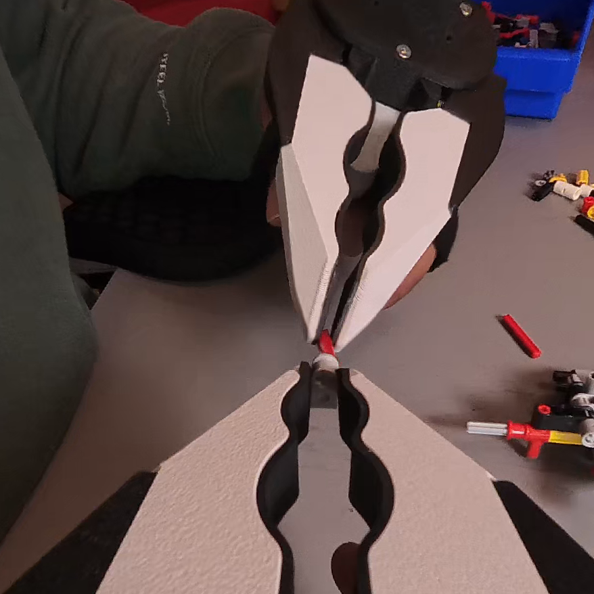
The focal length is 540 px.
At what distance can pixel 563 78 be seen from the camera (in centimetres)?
43.8

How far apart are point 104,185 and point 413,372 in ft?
0.840

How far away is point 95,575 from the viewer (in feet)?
0.234

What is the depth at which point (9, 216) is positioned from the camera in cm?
26.7

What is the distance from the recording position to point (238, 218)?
35.5cm

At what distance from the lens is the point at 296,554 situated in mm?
187

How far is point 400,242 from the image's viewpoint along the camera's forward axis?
186mm

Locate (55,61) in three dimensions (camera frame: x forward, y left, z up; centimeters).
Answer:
(38.1, 14.3, 13.3)

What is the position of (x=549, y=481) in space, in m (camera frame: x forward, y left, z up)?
(0.201, -0.101, -0.073)

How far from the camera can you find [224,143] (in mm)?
362

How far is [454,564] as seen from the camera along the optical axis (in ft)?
0.230

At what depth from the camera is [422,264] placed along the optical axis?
0.748 ft

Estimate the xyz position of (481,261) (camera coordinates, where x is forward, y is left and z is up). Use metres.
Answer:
(0.327, -0.109, 0.017)
